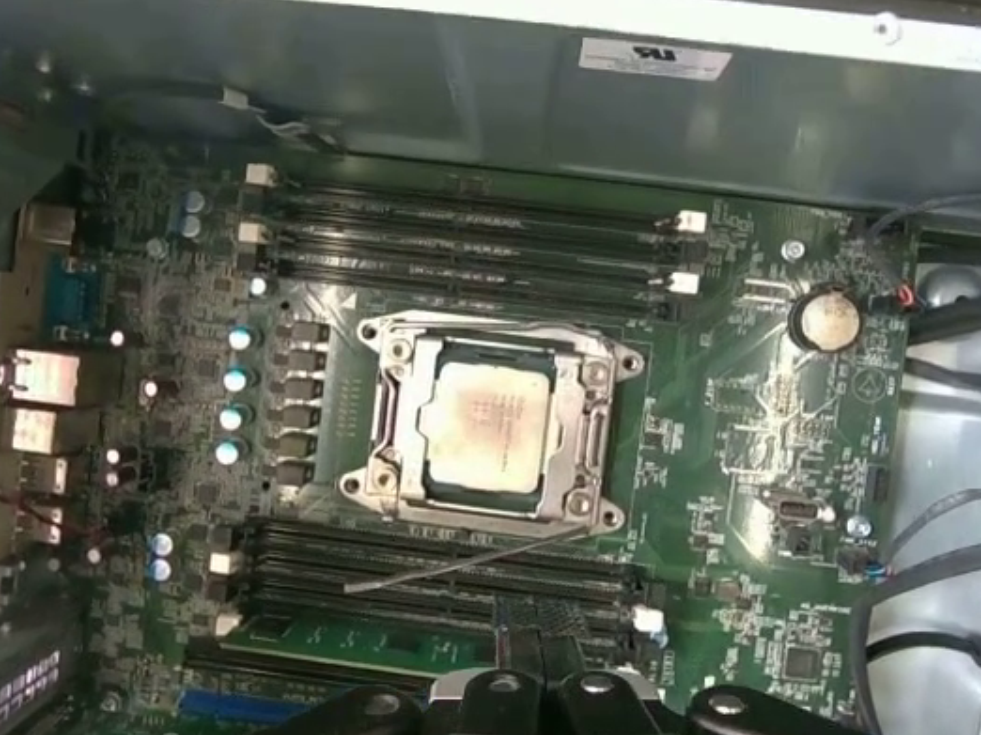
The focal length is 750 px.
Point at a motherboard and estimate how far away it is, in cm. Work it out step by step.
Position in the image: (363, 375)
Edge pixels: (22, 455), (875, 543)
Size in the image = sqrt((875 - 22)**2 + (543 - 455)**2) = 858 px
Physical size ~ 30.7 cm
Distance = focal length * physical size / size in the image = 750 * 30.7 / 858 = 26.8 cm
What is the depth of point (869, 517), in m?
0.267
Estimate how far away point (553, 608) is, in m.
0.269
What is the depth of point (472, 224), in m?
0.269
